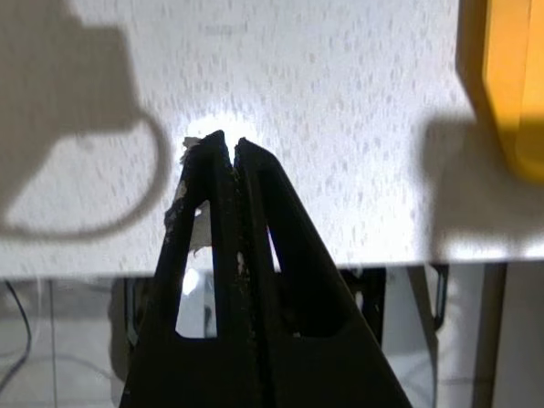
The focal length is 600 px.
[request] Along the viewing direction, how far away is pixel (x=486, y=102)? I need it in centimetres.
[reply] The camera is 41.3cm from pixel (x=486, y=102).
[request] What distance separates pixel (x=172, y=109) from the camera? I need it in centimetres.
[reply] 36.0cm.
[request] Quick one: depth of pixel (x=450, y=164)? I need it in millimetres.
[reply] 415mm from the camera.
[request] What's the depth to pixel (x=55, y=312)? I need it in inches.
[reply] 45.1in.
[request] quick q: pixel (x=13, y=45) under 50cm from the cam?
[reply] Yes.
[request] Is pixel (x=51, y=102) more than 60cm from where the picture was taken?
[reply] No.
